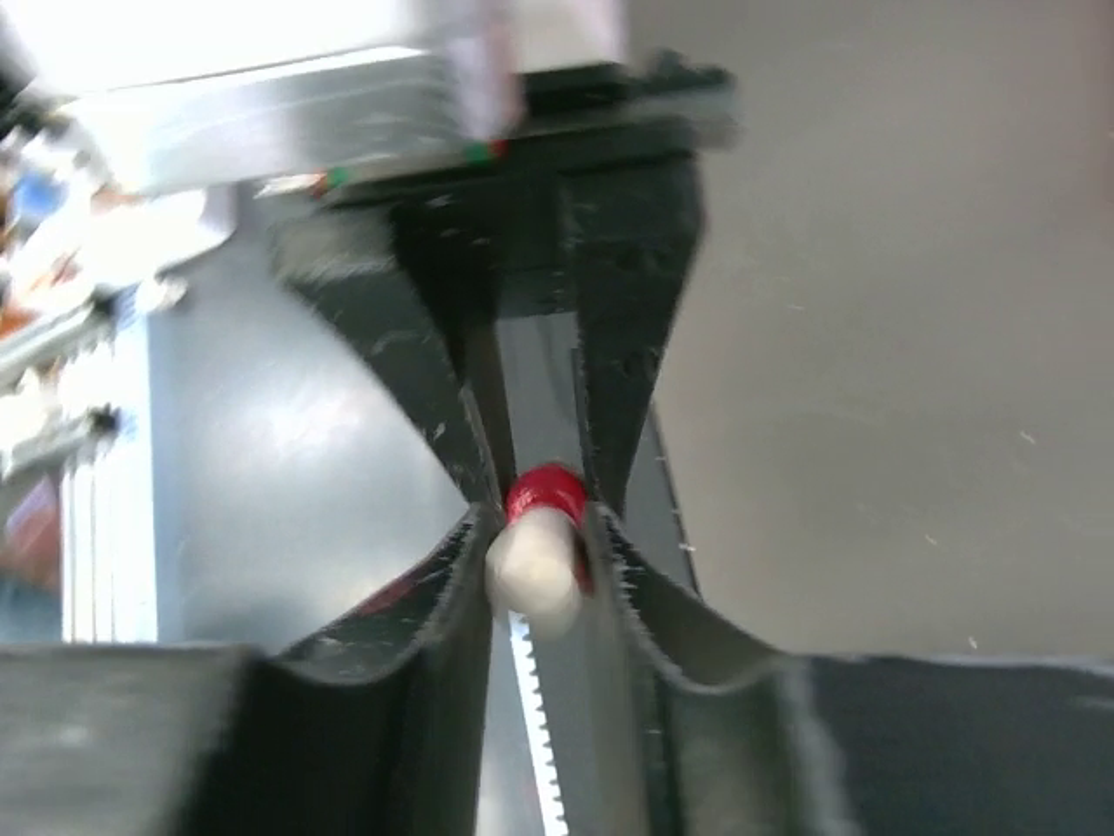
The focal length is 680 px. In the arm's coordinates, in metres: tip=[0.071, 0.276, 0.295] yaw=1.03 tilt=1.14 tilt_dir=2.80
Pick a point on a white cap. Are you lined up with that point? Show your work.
White cap: pixel (531, 558)
Where the gripper would land, going straight down: (731, 556)
Error right in the image ≈ 0.006 m (as if seen from straight overhead; perspective puts the point's pixel left of the landing spot)
Error up in the image ≈ -0.009 m
Image right, in the arm's axes = (cos(yaw), sin(yaw)) = (cos(1.03), sin(1.03)) = (0.515, 0.857)
Image up, in the arm's axes = (-sin(yaw), cos(yaw)) = (-0.857, 0.515)
Move = error right · image right + error up · image up = 0.006 · (0.515, 0.857) + (-0.009) · (-0.857, 0.515) = (0.011, 0.001) m
Goal = tip + move = (0.071, 0.276) + (0.011, 0.001) = (0.082, 0.277) m
Length of the move = √(0.011² + 0.001²) = 0.011 m
Lined up (within 0.02 m)? 0.011 < 0.02, so yes
